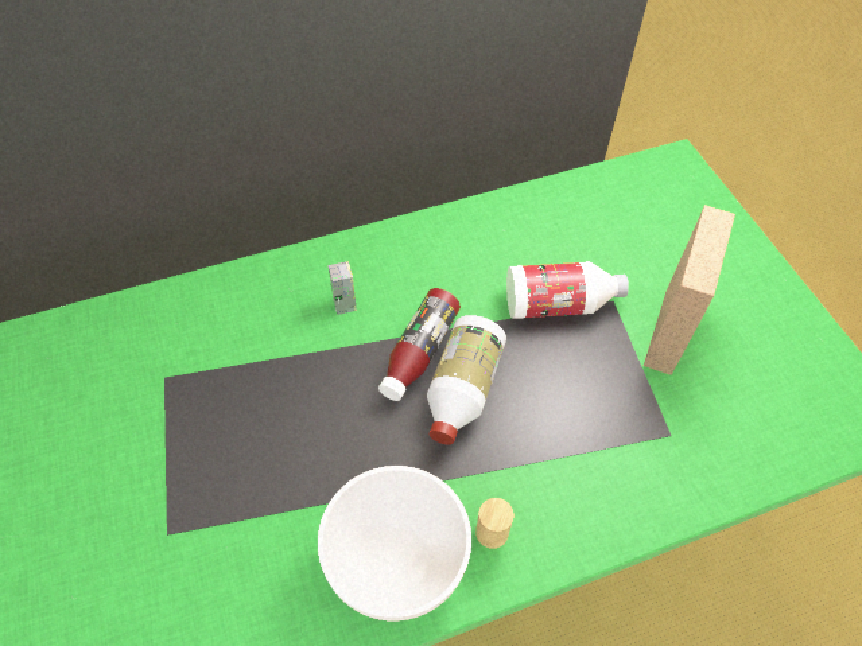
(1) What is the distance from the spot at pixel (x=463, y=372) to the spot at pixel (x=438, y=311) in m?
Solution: 0.106
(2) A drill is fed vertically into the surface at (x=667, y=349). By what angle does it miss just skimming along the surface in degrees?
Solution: 0
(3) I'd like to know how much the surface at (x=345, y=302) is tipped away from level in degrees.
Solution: 90
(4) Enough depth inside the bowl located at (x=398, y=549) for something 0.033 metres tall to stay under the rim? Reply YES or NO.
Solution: YES
